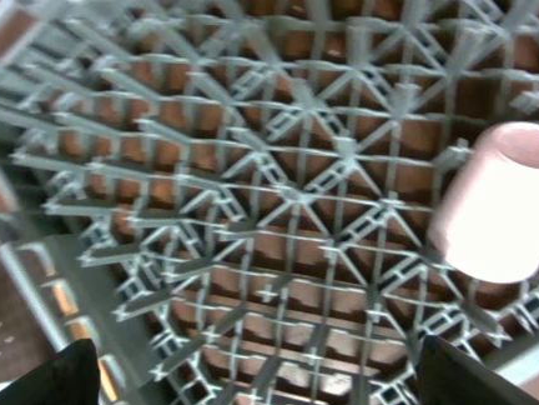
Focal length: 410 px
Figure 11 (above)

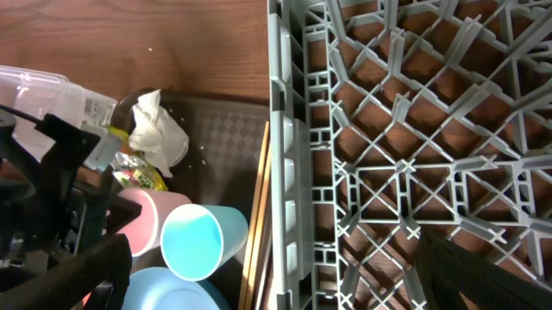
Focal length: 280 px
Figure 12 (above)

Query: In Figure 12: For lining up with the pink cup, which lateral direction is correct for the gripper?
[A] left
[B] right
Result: [A]
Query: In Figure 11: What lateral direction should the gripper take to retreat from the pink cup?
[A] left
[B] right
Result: [A]
